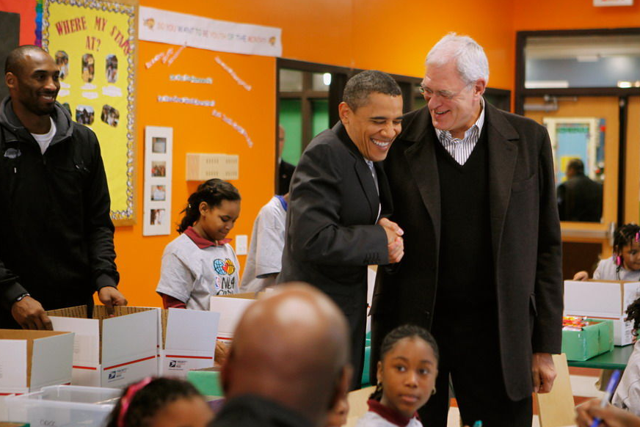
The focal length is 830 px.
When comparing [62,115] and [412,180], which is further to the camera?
[62,115]

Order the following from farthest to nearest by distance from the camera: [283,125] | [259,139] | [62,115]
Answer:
[283,125] → [259,139] → [62,115]

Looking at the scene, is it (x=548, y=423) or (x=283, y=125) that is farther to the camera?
(x=283, y=125)

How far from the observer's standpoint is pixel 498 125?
8.52 ft

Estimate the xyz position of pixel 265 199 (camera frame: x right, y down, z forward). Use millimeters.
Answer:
(-436, -108, 6594)

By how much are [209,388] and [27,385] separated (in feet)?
1.70

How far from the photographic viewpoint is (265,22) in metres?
6.48

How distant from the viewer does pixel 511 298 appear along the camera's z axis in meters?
2.49

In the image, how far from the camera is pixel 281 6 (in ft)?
21.7

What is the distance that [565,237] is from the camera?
31.6ft

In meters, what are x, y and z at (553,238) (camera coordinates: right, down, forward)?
(0.74, 0.08, 2.61)

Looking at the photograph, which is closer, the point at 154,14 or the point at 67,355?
the point at 67,355

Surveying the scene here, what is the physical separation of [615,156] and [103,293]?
7.76 metres

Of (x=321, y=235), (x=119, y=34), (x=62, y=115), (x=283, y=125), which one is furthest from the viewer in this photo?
(x=283, y=125)

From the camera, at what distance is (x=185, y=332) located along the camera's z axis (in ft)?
9.27

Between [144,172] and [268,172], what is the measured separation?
1.32 m

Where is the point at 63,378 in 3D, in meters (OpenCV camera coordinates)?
(-0.77, 0.50, 2.48)

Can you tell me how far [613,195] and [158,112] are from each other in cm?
592

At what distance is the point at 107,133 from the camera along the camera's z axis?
521 centimetres

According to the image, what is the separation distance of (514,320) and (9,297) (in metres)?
1.65

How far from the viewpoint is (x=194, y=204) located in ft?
13.5

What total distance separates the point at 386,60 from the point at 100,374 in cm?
589

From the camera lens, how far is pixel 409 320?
252 centimetres
